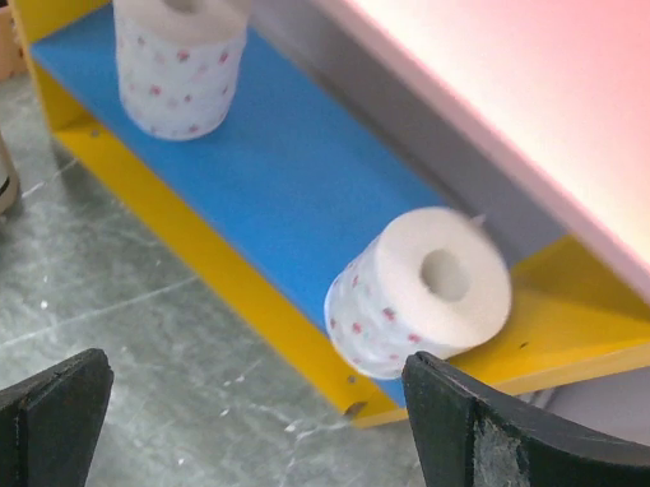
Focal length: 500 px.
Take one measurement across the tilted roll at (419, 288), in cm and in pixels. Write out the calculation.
Physical size: about 15.2 cm
Endpoints: (326, 328), (500, 254)
Size in pixels = sqrt((500 - 326)^2 + (328 - 254)^2) = 189 px
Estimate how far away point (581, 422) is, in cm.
58.7
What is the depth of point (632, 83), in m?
0.238
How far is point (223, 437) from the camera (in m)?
0.537
